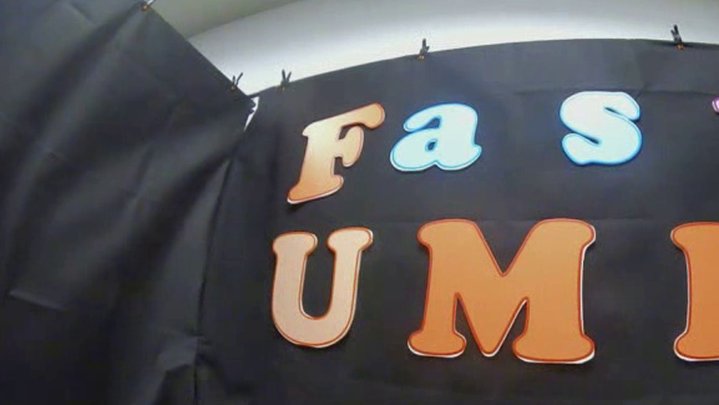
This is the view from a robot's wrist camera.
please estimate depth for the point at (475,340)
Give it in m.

about 0.725 meters

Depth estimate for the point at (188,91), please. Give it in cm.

about 131.6 centimeters

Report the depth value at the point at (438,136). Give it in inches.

about 40.9 inches

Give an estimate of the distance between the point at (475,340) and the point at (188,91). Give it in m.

about 1.283 meters

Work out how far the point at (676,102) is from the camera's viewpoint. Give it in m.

about 0.763 meters

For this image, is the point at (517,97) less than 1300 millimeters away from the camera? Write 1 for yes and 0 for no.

1

